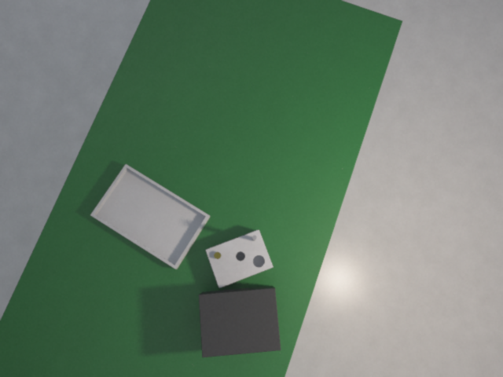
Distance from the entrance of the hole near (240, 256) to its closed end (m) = 0.03
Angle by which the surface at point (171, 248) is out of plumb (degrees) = 90
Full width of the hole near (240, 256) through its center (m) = 0.02
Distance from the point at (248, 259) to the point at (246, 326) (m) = 0.13
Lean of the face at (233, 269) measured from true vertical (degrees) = 90
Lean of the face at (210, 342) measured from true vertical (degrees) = 90
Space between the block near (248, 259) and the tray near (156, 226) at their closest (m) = 0.03
